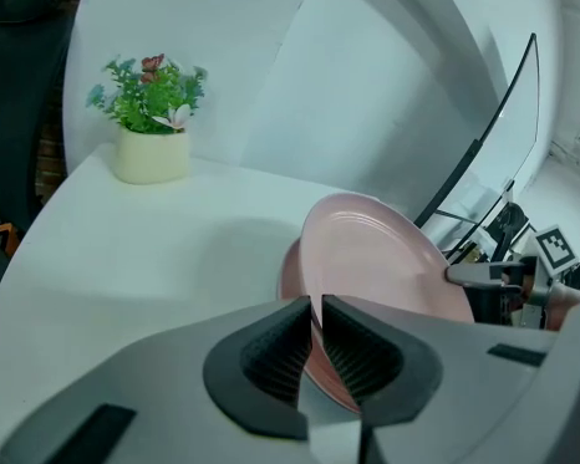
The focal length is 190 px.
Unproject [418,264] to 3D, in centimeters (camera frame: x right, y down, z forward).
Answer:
(16.8, 4.8, 21.6)

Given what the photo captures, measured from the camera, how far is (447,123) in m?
0.69

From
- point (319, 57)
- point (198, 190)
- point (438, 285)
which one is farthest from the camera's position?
point (319, 57)

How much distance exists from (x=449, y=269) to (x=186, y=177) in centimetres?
43.5

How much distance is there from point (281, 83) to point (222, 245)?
0.49 metres

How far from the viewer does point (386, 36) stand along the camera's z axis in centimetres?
37.1

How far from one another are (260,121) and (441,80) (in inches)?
32.42

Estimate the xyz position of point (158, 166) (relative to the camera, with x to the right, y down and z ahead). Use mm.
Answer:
(-202, -93, 249)

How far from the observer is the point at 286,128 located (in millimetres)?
556

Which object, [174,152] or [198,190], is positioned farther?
[198,190]

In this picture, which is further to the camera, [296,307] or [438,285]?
[438,285]

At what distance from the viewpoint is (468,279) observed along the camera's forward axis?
0.18 m

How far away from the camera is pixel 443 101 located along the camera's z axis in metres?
0.59

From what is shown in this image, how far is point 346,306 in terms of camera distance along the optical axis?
3.66 inches

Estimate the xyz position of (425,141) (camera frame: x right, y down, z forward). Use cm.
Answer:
(68.4, -45.1, 73.9)

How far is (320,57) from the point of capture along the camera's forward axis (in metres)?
0.41

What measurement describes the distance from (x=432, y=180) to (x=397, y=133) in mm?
556

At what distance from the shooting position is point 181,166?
0.945 feet

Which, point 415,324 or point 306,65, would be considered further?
point 306,65

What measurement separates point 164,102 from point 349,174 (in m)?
0.72

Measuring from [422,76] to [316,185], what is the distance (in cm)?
67.3

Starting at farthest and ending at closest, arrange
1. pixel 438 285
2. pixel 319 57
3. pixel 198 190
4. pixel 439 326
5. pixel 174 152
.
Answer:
pixel 319 57 > pixel 198 190 > pixel 174 152 > pixel 438 285 > pixel 439 326

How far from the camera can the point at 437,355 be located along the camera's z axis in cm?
4.5
